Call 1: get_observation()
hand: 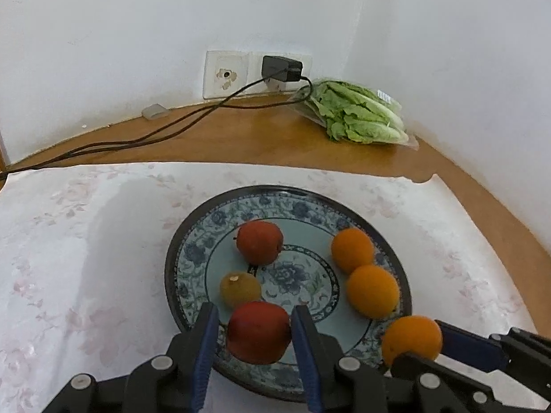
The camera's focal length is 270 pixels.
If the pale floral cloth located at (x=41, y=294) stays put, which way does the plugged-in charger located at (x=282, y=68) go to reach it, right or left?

left

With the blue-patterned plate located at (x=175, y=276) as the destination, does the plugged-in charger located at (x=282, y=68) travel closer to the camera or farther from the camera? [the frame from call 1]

closer

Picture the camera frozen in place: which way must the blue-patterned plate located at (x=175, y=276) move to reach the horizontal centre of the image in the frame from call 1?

right

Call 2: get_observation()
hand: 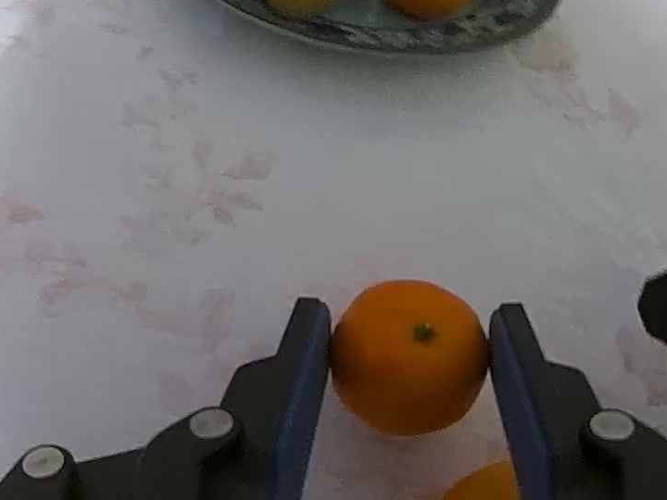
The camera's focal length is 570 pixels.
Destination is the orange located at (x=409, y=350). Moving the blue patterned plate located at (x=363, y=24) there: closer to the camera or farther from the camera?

closer

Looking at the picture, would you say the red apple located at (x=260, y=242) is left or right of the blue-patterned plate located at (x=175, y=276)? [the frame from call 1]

right

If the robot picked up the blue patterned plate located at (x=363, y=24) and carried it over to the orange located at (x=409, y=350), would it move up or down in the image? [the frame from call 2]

down

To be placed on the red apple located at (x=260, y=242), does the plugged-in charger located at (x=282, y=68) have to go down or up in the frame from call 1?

down

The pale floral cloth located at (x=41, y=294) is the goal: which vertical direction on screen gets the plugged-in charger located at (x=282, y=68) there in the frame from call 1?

down

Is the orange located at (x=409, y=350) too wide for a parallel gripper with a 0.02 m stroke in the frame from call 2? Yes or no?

Yes.

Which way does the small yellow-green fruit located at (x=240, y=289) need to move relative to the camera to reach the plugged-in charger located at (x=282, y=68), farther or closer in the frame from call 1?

farther

